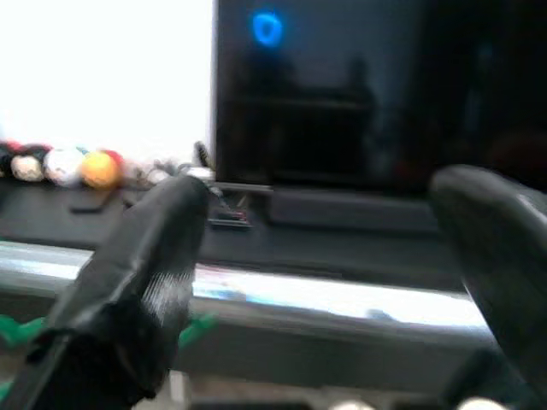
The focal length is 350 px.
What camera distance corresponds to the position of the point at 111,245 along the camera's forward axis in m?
0.07

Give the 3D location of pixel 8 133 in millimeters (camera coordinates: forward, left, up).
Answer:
(1046, 811, 207)

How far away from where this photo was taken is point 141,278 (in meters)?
0.06

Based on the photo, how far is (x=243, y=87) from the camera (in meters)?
0.81

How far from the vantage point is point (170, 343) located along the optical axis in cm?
7.3

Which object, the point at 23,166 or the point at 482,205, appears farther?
the point at 23,166

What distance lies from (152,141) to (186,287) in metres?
1.01

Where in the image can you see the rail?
(325, 296)

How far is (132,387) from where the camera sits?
0.230 ft

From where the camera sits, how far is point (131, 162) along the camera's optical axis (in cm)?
104.5

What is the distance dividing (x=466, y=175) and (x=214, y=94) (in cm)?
76.5

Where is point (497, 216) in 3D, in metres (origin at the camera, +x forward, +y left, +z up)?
(0.075, -0.049, -0.003)

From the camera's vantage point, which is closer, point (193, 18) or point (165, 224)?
point (165, 224)

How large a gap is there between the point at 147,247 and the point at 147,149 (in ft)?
3.40

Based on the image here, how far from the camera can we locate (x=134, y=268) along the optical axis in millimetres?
61

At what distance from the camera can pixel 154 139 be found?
1.01 metres

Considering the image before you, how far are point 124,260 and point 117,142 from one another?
107.6 cm

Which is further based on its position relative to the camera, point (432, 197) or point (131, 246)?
point (432, 197)
